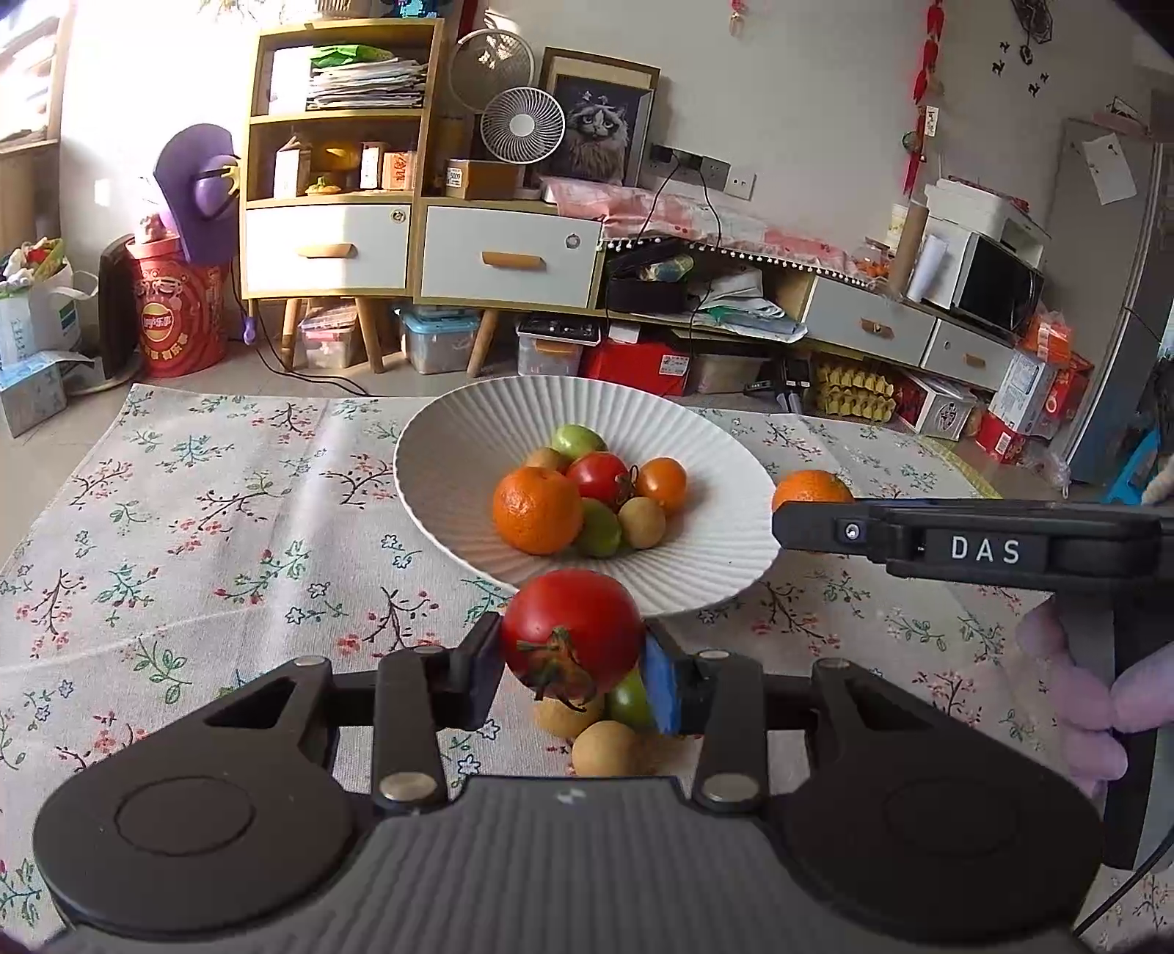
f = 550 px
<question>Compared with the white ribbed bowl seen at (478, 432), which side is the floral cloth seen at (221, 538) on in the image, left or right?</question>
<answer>left</answer>
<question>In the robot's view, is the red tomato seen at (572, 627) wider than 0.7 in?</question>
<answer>Yes</answer>
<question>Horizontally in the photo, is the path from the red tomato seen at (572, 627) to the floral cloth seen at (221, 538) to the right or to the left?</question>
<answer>left</answer>
